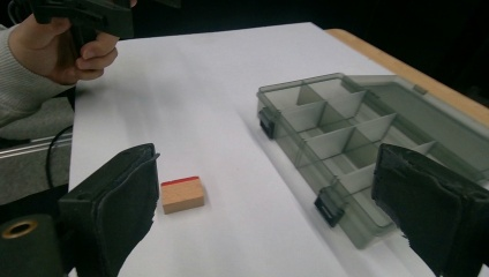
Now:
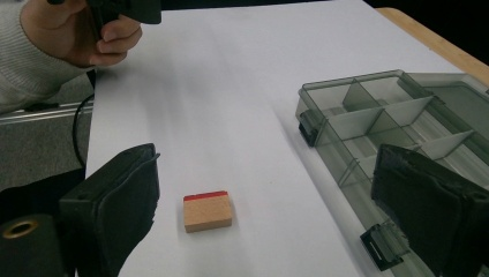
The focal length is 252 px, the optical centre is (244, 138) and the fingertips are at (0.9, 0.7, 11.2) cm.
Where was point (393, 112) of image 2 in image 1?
[337, 105]
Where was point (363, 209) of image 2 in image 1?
[315, 180]
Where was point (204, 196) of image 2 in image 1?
[179, 181]
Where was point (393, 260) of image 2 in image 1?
[338, 213]
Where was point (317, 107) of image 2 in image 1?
[272, 104]
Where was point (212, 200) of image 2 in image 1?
[185, 184]
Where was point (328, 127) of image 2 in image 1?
[282, 119]
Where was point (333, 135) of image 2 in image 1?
[288, 126]
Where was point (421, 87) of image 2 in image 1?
[360, 86]
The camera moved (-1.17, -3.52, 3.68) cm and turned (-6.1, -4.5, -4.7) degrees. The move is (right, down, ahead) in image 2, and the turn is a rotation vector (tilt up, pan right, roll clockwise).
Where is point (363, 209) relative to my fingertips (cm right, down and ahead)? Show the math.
In image 1: (315, 180)
Lens distortion: small
With the camera's turn undone = (315, 180) rotated by (6.1, 4.5, 4.7) degrees = (333, 160)
Parallax in y = 160 - 209 = -49 px
Pixels from centre = 160 - 138 = 22 px
Depth = (focal length * move down - pixels from centre * move ahead) / parallax = (252 * (-3.52) - 22 * 3.68) / (-49) = (-887.04 - 80.96) / (-49) = -968 / (-49) = 19.8 cm
Right of the camera ~ 9.5 cm
Down from the camera ~ 5.6 cm
Offset = (right, down, depth) - fingertips = (9.5, 5.6, 19.8) - (0.9, 0.7, 11.2) = (8.6, 4.9, 8.6) cm
Between the fingers? no
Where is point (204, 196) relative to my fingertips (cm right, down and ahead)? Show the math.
In image 1: (179, 181)
Lens distortion: small
With the camera's turn undone = (179, 181) rotated by (6.1, 4.5, 4.7) degrees = (198, 149)
Parallax in y = 149 - 196 = -47 px
Pixels from centre = 149 - 138 = 11 px
Depth = (focal length * move down - pixels from centre * move ahead) / parallax = (252 * (-3.52) - 11 * 3.68) / (-47) = (-887.04 - 40.48) / (-47) = -927.52 / (-47) = 19.7 cm
Right of the camera = (x - centre x) * depth / focal length = (204 - 244) * 19.7 / 252 = -3.1 cm
Down from the camera = (y - centre y) * depth / focal length = (196 - 138) * 19.7 / 252 = 4.5 cm
Offset = (right, down, depth) - fingertips = (-3.1, 4.5, 19.7) - (0.9, 0.7, 11.2) = (-4.0, 3.8, 8.5) cm
Between the fingers? no
